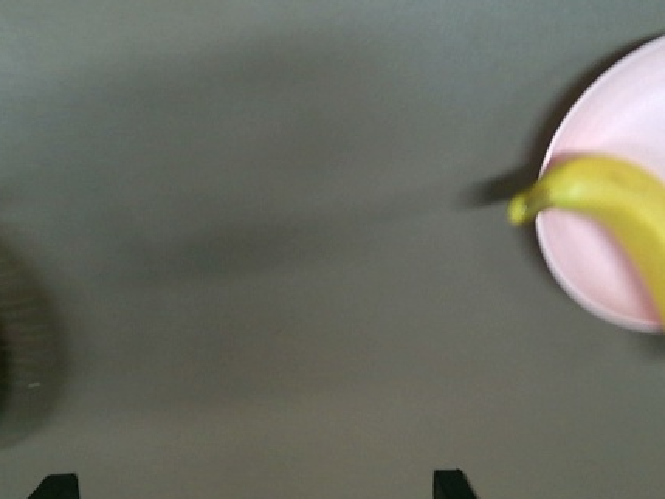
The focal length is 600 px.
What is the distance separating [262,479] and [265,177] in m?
0.28

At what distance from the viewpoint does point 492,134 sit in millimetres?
408

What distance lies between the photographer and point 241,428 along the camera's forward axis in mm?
507

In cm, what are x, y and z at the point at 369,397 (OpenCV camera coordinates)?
(3.0, 12.0, 48.7)

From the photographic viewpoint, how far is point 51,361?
1.617 ft

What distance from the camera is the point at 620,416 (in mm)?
481

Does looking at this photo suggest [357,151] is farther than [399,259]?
No

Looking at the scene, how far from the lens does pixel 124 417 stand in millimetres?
510

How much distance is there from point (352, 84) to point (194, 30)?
0.361 feet

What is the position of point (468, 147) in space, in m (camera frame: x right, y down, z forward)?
(0.091, -0.068, 0.412)

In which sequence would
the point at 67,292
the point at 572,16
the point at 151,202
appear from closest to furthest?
the point at 572,16, the point at 151,202, the point at 67,292

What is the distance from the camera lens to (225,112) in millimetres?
410

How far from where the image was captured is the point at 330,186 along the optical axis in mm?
425

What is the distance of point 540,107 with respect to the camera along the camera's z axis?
0.40 metres

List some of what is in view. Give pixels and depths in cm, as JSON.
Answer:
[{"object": "banana", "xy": [658, 262], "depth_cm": 39.5}]

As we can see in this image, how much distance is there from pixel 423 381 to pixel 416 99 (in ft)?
0.72

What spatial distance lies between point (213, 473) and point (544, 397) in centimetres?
29.0

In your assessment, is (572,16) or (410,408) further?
(410,408)
